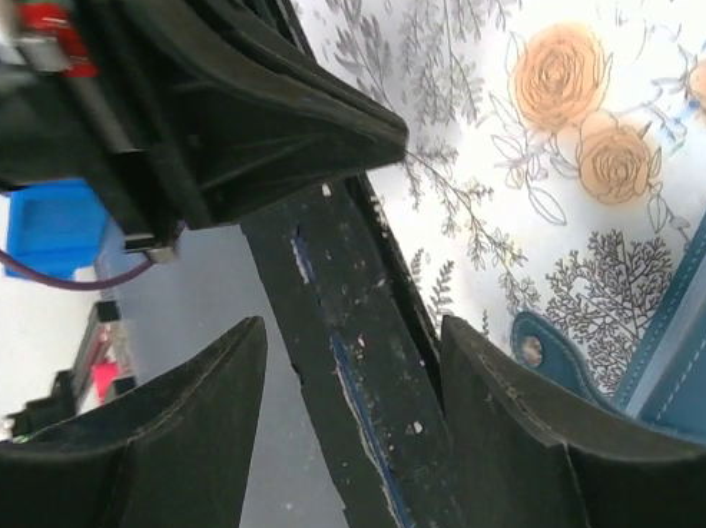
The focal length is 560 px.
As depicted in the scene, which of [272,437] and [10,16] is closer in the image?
[10,16]

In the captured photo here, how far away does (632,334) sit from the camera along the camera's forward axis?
0.646ft

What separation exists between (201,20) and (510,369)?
12.7cm

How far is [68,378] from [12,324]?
1.435 m

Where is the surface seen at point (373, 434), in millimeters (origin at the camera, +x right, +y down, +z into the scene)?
(12, 98, 327)

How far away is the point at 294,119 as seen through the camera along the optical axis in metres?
0.188

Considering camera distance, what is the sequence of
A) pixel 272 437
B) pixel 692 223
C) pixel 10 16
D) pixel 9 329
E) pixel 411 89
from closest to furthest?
1. pixel 10 16
2. pixel 692 223
3. pixel 411 89
4. pixel 272 437
5. pixel 9 329

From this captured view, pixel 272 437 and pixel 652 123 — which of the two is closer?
pixel 652 123

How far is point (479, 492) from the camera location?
0.333 feet

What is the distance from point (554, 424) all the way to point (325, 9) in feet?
0.973

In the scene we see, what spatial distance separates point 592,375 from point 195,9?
18.6 cm

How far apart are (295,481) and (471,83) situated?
0.298m

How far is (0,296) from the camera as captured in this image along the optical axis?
6.992 ft

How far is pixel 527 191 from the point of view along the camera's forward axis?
22.5 cm

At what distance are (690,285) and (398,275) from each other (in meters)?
0.150

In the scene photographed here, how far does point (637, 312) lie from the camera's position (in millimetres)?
194

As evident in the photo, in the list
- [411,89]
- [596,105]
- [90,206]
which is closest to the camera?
[596,105]

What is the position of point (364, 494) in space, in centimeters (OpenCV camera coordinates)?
(0.7, 13.7, 33.6)

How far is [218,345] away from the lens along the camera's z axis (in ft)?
0.397

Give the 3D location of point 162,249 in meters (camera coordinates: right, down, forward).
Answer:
(-0.065, -0.005, 0.191)

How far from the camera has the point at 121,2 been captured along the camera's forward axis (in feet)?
0.434

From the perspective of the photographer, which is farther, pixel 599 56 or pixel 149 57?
pixel 599 56

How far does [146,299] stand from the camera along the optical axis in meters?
0.644
